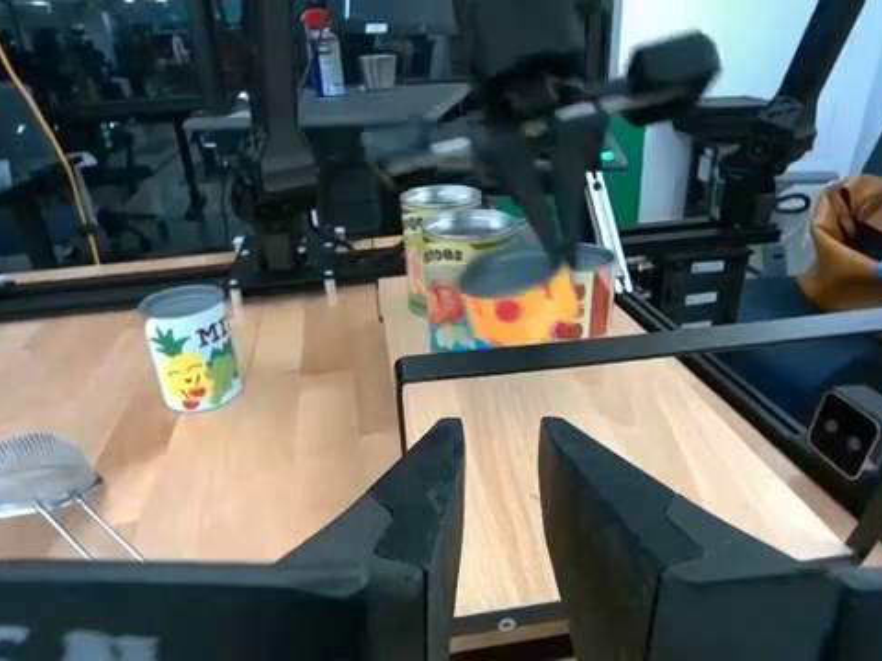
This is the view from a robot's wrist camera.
Input: In a coordinate system for this image where y increases upward, would the gold-sided can near (430,201) get a lower y value than the pineapple can near (186,313)?
Output: No
Input: With pixel rows counted downward from the top edge, which has the larger row number, the gold-sided can near (430,201) or the pineapple can near (186,313)?
Output: The pineapple can
Input: For a viewer looking at a mirror reflection of this photo, which item sits on the left-hand side, the pineapple can near (186,313) or the yellow-green labelled can near (471,232)?
Output: The yellow-green labelled can
Input: Pushing the pineapple can near (186,313) over toward the yellow-green labelled can near (471,232): left or right, camera view?
Output: Right
